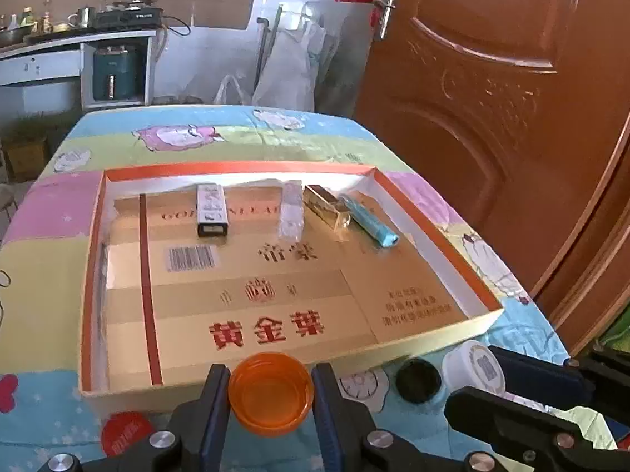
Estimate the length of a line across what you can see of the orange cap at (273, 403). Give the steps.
Physical size: about 3.0 cm
Edge pixels: (261, 352), (281, 435)
Size in pixels = sqrt((281 - 261)^2 + (435 - 352)^2) = 85 px
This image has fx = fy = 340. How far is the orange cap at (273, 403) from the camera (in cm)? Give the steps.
Depth = focal length * physical size / size in pixels = 340 * 3.0 / 85 = 12.0 cm
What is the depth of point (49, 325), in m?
0.190
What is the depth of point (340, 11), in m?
1.515
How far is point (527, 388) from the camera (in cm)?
11.4
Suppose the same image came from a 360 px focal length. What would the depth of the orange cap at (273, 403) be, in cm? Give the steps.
Depth = focal length * physical size / size in pixels = 360 * 3.0 / 85 = 12.7 cm
